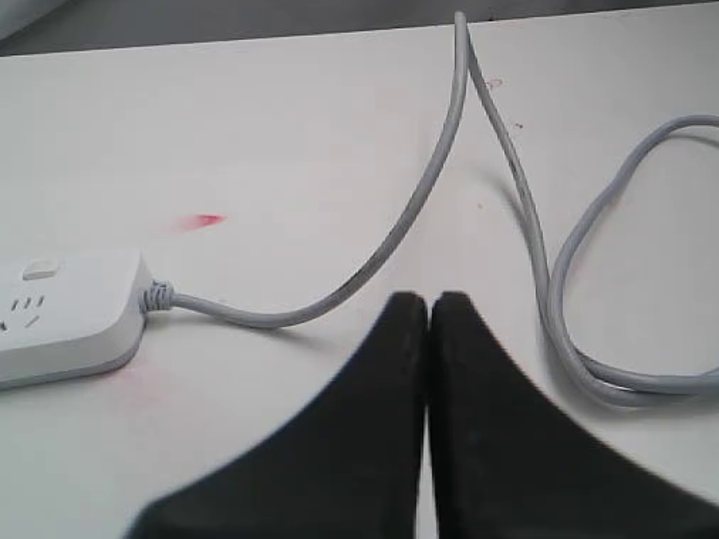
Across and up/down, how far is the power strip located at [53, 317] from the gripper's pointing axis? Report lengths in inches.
left: 6.9 in, then down: 4.2 in
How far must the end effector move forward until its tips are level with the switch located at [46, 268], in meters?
0.233 m
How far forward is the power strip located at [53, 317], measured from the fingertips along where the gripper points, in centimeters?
19.7 cm
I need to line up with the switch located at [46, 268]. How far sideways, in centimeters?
left: 19.5 cm
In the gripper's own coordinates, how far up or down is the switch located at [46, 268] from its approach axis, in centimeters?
down: 9.8 cm
